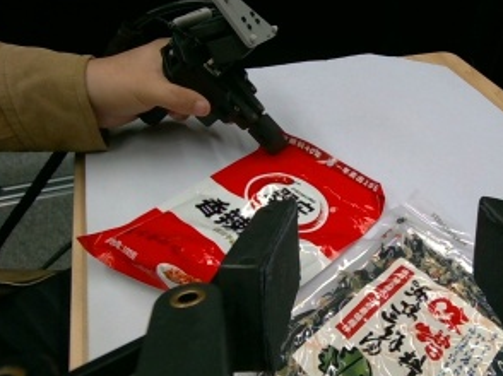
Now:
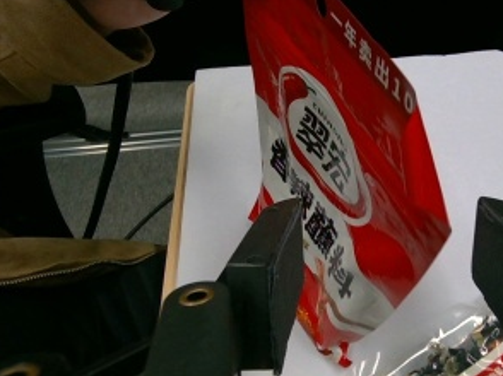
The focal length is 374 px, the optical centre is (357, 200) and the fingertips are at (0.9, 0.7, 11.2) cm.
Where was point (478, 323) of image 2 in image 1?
[375, 250]
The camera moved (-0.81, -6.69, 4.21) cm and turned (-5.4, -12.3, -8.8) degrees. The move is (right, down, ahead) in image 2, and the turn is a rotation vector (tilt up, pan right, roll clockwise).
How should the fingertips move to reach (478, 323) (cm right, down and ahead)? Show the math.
Match in image 1: (375, 250)
Lens distortion: small
With the camera's turn undone = (375, 250) rotated by (5.4, 12.3, 8.8) degrees = (451, 224)
Disparity in y = 224 - 323 = -99 px
Pixels from centre = 224 - 200 = 24 px
Depth = (focal length * move down - pixels from centre * move ahead) / disparity = (374 * (-6.69) - 24 * 4.21) / (-99) = (-2502.06 - 101.04) / (-99) = -2603.1 / (-99) = 26.3 cm
Right of the camera ≈ 8.6 cm
Down from the camera ≈ 8.8 cm
Offset = (right, down, depth) - fingertips = (8.6, 8.8, 26.3) - (0.9, 0.7, 11.2) = (7.7, 8.1, 15.1) cm
Would the fingertips close on that exact spot? no
